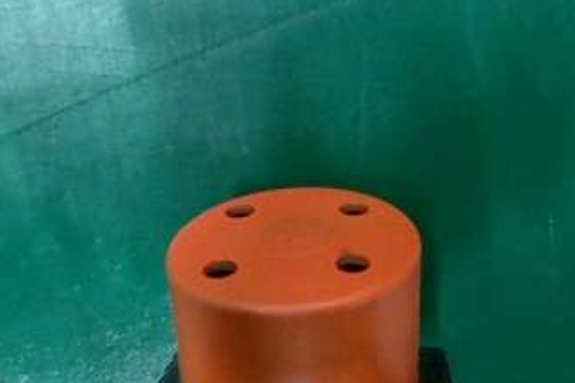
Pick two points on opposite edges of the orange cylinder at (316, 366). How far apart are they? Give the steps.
Physical size ≈ 4.3 cm
Edges: (180, 366), (419, 366)
Apparent size = 419 - 180 = 239 px
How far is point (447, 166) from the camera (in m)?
0.160
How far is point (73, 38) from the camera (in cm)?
14.8
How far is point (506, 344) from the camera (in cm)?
17.3
